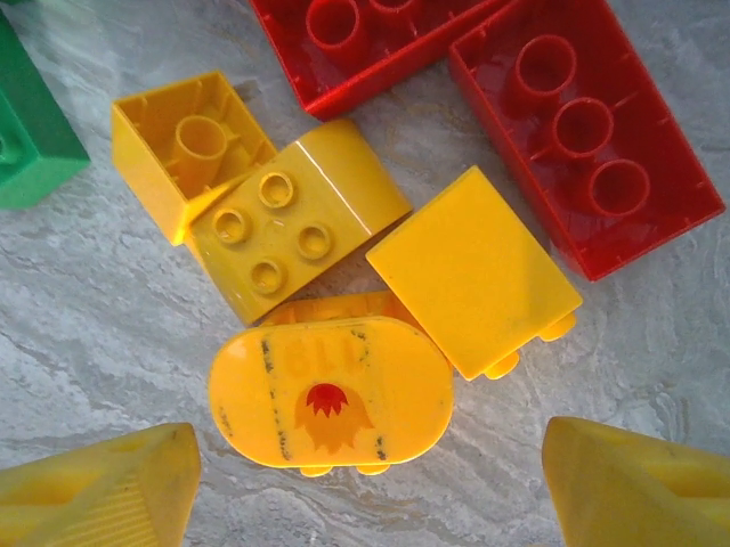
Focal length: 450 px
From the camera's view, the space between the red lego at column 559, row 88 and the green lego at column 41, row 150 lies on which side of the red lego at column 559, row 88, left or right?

left

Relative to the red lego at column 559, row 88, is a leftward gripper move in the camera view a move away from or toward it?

away from

